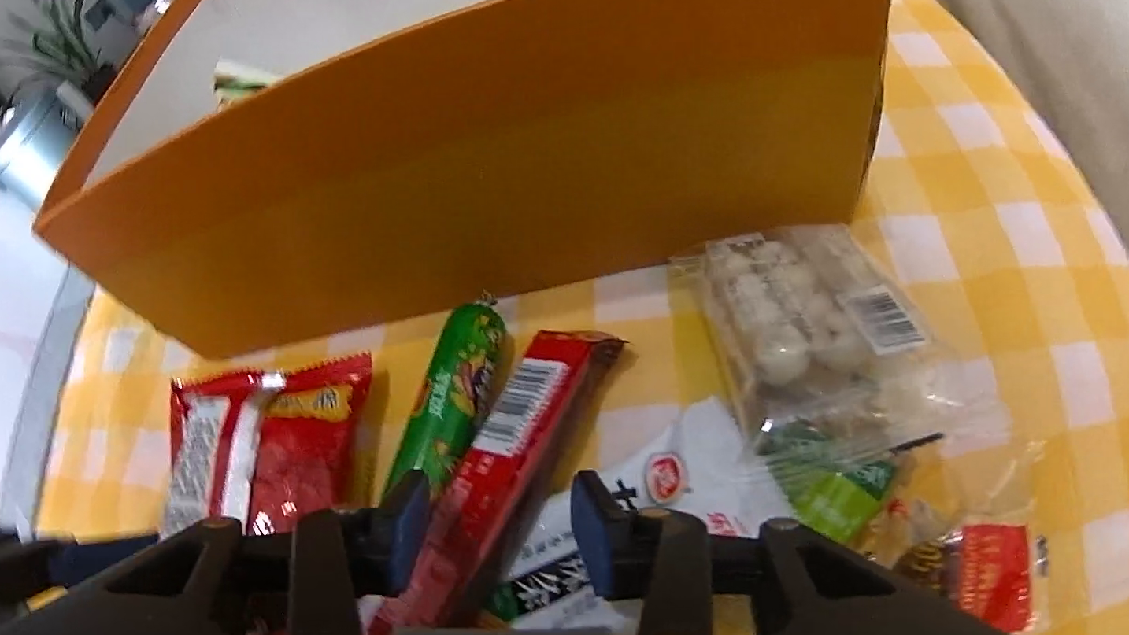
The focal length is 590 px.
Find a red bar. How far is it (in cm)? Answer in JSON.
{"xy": [503, 469], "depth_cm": 16.8}
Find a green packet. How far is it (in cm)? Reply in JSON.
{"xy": [837, 492], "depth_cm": 12.7}
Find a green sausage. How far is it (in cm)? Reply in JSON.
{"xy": [448, 398], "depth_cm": 18.9}
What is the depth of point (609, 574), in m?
0.091
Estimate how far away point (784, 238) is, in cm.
18.0
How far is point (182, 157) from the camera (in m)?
0.155
